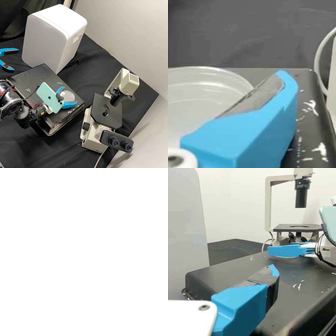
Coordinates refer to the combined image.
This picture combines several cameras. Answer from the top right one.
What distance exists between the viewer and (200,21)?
30.57 inches

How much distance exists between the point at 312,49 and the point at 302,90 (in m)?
0.396

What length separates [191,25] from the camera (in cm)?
74.8

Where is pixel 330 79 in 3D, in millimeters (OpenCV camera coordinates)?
(90, -5, 340)

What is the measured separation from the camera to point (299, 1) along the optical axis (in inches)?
35.82

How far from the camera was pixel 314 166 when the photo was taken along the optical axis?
15.4 cm

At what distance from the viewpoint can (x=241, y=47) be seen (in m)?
0.624

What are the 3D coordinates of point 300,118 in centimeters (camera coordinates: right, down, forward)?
(3.0, 2.1, 18.7)

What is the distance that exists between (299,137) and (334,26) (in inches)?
22.80

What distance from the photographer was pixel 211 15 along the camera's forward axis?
2.666 ft

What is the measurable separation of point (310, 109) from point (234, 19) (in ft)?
2.038

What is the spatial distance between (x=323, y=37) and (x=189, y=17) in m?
0.366

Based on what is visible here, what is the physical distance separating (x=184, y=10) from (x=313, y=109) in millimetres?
740

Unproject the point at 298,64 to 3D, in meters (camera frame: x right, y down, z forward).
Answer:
(0.085, -0.036, 0.544)

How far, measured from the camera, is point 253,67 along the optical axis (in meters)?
0.548

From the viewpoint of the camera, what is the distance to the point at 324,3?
0.877 meters

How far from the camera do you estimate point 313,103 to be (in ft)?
0.666
